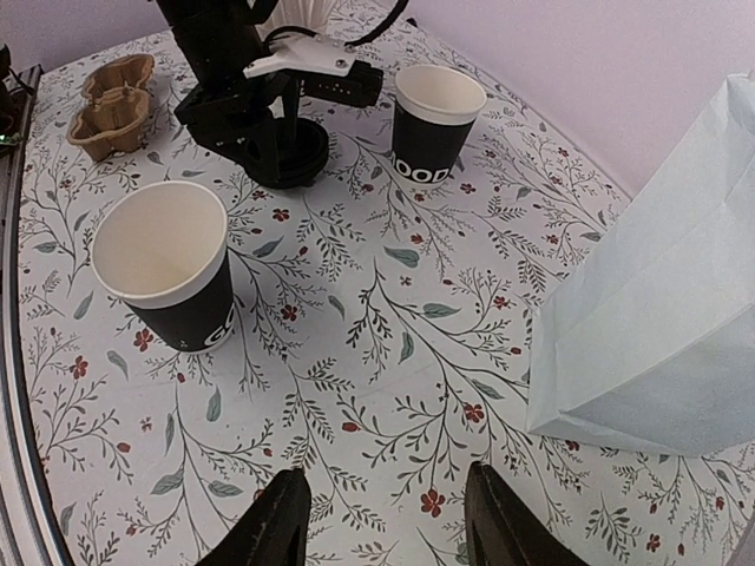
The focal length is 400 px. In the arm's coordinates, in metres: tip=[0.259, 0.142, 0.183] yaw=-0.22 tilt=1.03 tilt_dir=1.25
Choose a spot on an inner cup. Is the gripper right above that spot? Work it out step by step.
Inner cup: pixel (437, 93)
Spot straight below the gripper: (344, 505)
Offset right in the picture ~ 0.075 m
Offset up in the picture ~ 0.349 m
Picture right, in the arm's axes = (cos(yaw), sin(yaw)) = (cos(-0.22), sin(-0.22)) = (0.976, -0.218)
Picture up, in the arm's axes = (-sin(yaw), cos(yaw)) = (0.218, 0.976)
Move = offset right * picture right + offset up * picture up = 0.075 * (0.976, -0.218) + 0.349 * (0.218, 0.976) = (0.149, 0.324) m
New position = tip + move = (0.259, 0.142) + (0.149, 0.324) = (0.408, 0.466) m
Length of the move = sqrt(0.149**2 + 0.324**2) = 0.357 m
Lined up (within 0.02 m)? 0.357 >= 0.02, so no
